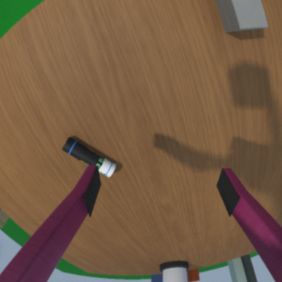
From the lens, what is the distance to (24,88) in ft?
0.51

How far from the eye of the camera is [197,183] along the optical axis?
0.21 meters

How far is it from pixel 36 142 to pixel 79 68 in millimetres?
120

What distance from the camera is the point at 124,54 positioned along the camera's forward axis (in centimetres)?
13.7

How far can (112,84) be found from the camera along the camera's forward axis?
0.15 m

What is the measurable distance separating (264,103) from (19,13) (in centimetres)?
143.4

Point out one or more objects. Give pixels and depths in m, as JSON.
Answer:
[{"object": "battery", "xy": [89, 156], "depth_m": 0.179}]

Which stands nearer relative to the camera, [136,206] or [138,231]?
[136,206]

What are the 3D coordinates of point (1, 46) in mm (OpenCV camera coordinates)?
(-173, -115, 126)

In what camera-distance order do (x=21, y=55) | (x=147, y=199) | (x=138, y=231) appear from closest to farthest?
(x=21, y=55) → (x=147, y=199) → (x=138, y=231)

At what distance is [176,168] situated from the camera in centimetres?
20.1

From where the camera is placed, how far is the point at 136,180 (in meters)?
0.21

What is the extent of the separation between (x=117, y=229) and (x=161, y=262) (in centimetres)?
23.8

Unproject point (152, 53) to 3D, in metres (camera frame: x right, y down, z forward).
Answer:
(0.010, -0.080, 0.136)

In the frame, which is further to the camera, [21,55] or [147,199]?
[147,199]

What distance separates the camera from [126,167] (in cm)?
20.4

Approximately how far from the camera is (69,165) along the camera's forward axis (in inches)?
8.20

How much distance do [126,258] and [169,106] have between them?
1.410 feet
